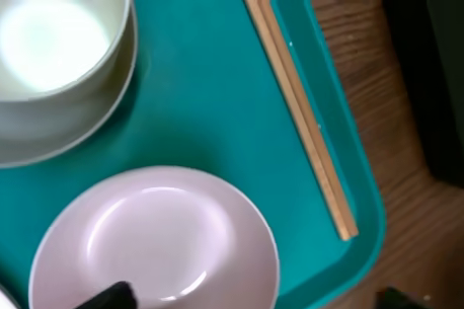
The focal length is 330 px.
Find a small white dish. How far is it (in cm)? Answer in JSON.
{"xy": [159, 252], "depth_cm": 20.6}
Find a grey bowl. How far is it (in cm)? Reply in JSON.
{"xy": [32, 132], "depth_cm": 16.5}
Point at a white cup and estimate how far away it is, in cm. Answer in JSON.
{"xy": [52, 41], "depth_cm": 17.7}
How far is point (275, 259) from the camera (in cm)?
18.3
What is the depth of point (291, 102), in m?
0.22
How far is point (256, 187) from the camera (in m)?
0.22
